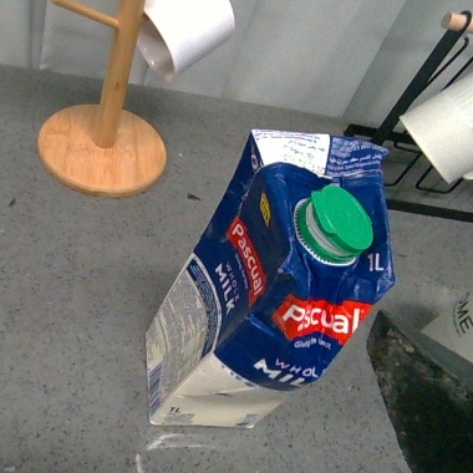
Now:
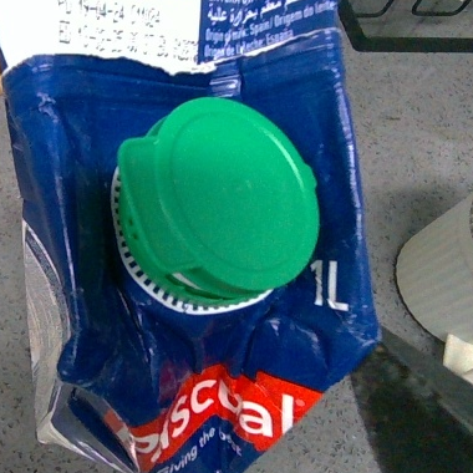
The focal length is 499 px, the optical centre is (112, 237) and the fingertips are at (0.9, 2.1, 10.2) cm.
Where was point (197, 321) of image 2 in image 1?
[324, 267]
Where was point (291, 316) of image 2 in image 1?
[359, 275]
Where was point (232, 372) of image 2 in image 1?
[331, 302]
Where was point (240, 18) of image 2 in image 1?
[341, 162]
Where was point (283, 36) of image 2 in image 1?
[358, 170]
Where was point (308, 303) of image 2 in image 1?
[366, 270]
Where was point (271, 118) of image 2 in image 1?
[355, 197]
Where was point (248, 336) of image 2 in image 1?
[340, 283]
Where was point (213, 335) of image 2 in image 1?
[328, 278]
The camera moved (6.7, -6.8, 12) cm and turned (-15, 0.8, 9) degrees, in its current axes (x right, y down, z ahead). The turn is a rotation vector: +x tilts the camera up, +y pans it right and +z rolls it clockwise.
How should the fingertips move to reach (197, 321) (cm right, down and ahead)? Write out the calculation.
In image 1: (324, 267)
Lens distortion: small
Without the rotation = (324, 267) rotated by (15, -0.8, -9) degrees = (313, 101)
Disparity in y = 101 - 321 = -220 px
Pixels from centre = 101 - 237 = -136 px
Depth = (focal length * move down - pixels from centre * move ahead) / disparity = (499 * (-6.8) - (-136) * 12) / (-220) = (-3393.2 - (-1632)) / (-220) = -1761.2 / (-220) = 8.0 cm
Right of the camera = (x - centre x) * depth / focal length = (197 - 112) * 8.0 / 499 = 1.4 cm
Down from the camera = (y - centre y) * depth / focal length = (321 - 237) * 8.0 / 499 = 1.3 cm
From the fingertips = (right, down, depth) - fingertips = (1.4, 1.3, 8.0) - (0.9, 2.1, 10.2) = (0.5, -0.8, -2.2) cm
Would closing now pinch that exact spot? maybe
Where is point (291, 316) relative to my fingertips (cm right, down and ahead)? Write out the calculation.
In image 1: (359, 275)
Lens distortion: small
Without the rotation = (359, 275) rotated by (15, -0.8, -9) degrees = (349, 104)
Disparity in y = 104 - 316 = -212 px
Pixels from centre = 104 - 237 = -133 px
Depth = (focal length * move down - pixels from centre * move ahead) / disparity = (499 * (-6.8) - (-133) * 12) / (-212) = (-3393.2 - (-1596)) / (-212) = -1797.2 / (-212) = 8.5 cm
Right of the camera = (x - centre x) * depth / focal length = (291 - 112) * 8.5 / 499 = 3.0 cm
Down from the camera = (y - centre y) * depth / focal length = (316 - 237) * 8.5 / 499 = 1.3 cm
From the fingertips = (right, down, depth) - fingertips = (3.0, 1.3, 8.5) - (0.9, 2.1, 10.2) = (2.1, -0.8, -1.7) cm
Would closing now pinch that exact spot? maybe
